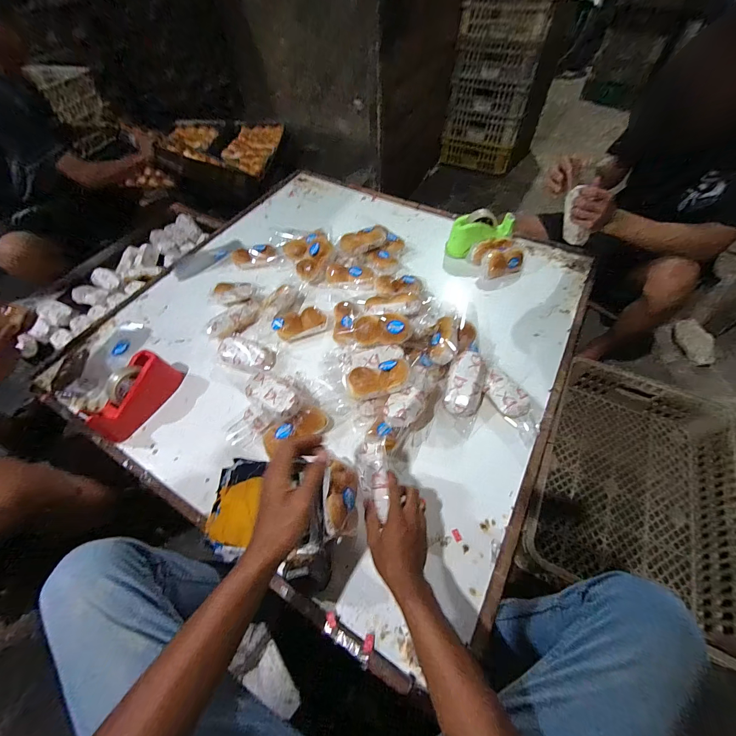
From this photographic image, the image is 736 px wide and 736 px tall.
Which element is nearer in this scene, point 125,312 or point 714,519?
point 714,519

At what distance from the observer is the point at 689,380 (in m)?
1.081

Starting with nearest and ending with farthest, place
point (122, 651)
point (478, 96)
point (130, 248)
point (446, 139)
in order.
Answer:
1. point (122, 651)
2. point (130, 248)
3. point (478, 96)
4. point (446, 139)

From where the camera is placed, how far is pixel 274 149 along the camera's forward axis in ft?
5.830

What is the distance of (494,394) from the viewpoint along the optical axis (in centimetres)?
69.6

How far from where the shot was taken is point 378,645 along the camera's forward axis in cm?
50.6

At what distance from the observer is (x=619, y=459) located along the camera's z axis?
2.985ft

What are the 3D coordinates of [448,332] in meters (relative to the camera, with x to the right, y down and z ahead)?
(0.179, -0.080, 0.719)

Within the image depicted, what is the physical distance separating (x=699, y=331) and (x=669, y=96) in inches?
27.99

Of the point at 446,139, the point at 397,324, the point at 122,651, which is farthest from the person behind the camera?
the point at 446,139

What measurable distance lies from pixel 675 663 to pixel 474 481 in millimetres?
331

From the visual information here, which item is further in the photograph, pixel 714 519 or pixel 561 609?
pixel 714 519

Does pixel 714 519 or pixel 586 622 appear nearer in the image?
pixel 586 622

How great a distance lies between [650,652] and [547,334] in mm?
637

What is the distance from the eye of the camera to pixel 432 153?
1.739m

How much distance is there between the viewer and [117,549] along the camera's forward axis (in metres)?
0.449

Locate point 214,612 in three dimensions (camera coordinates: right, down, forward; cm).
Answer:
(-15.1, 24.1, 31.6)

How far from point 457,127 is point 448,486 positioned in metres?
1.949

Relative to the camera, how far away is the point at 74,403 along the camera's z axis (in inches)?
31.16

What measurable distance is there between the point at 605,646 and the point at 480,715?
16.8cm

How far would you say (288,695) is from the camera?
26.24 inches

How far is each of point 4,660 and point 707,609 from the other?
1.542 meters

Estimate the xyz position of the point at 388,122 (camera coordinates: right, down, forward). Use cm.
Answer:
(8.3, -102.3, 134.1)
